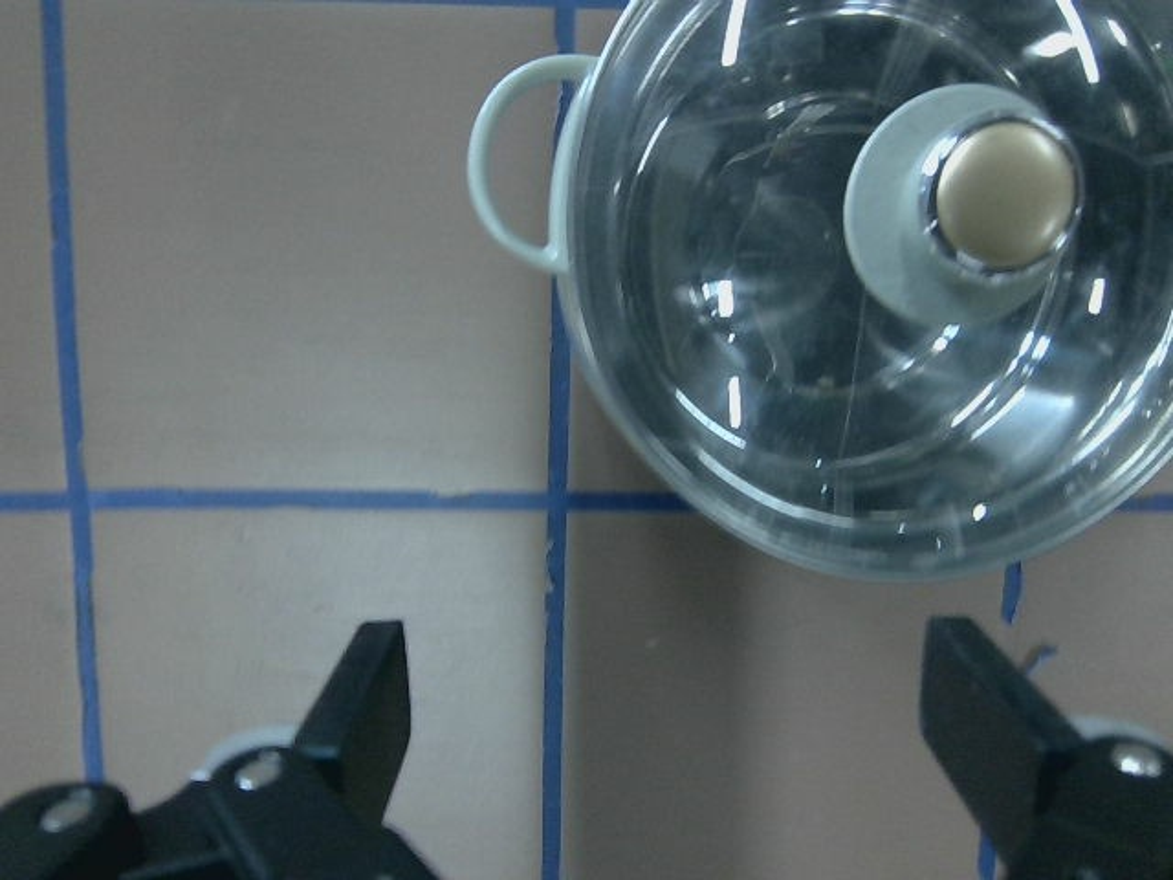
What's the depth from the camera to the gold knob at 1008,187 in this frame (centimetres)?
22.6 centimetres, roughly.
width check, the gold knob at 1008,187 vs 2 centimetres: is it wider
yes
